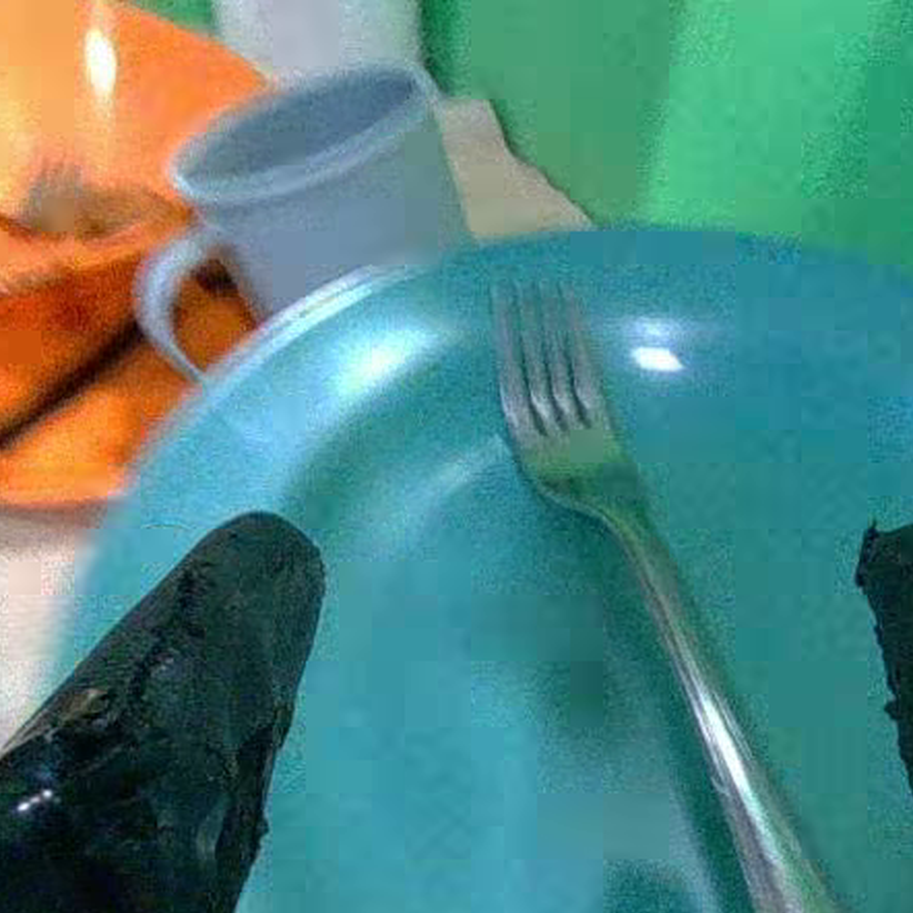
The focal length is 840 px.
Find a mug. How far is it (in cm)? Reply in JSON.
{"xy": [323, 180], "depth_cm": 21.7}
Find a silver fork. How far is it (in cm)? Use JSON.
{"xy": [575, 463], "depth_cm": 19.0}
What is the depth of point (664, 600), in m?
0.163
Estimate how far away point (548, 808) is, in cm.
14.3
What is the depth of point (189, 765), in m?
0.068
